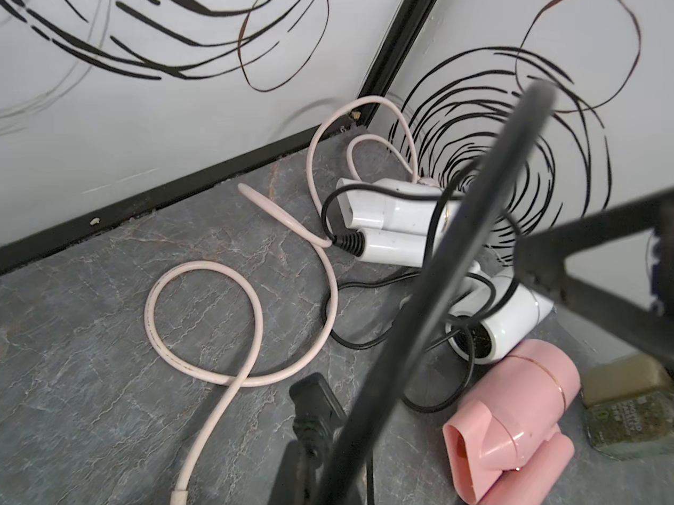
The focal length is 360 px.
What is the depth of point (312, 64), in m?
0.442
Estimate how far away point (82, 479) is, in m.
0.230
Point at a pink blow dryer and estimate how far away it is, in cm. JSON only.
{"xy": [509, 450], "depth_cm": 29.2}
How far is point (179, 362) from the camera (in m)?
0.280
